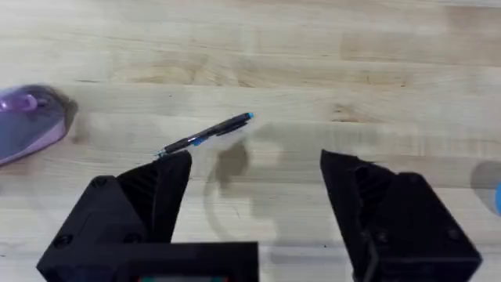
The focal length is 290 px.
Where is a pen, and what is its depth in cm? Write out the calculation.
Location: (237, 121)
Edge pixels: (157, 156), (253, 115)
Size in pixels = sqrt((253 - 157)^2 + (156 - 115)^2) = 104 px
Real size ≈ 14.7 cm
Distance = focal length * real size / size in pixels = 290 * 14.7 / 104 = 41.0 cm
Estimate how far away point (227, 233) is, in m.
0.404
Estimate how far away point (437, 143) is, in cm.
42.0
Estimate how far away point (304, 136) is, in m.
0.413
